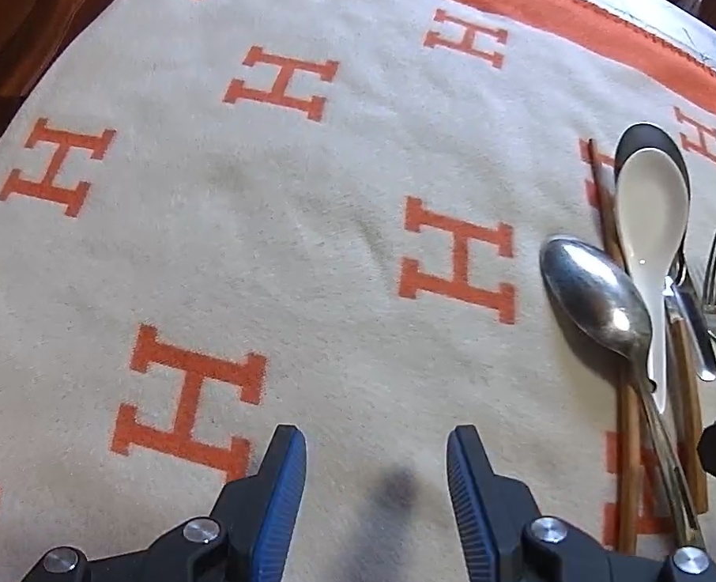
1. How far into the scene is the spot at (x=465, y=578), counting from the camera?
13.1 centimeters
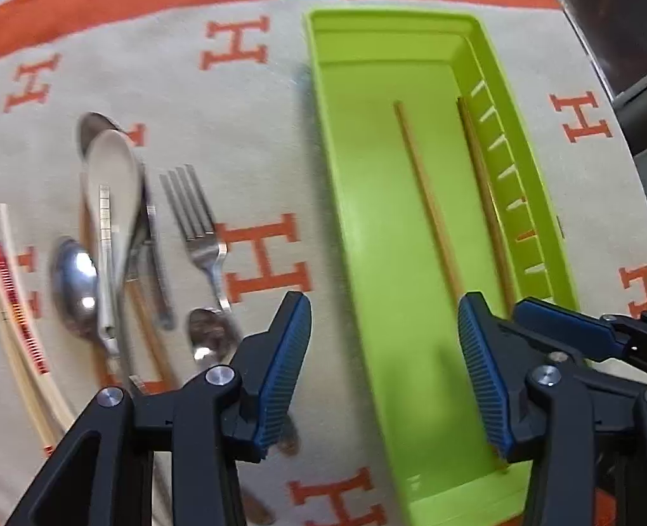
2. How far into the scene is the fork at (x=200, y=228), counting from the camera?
20.6 centimeters
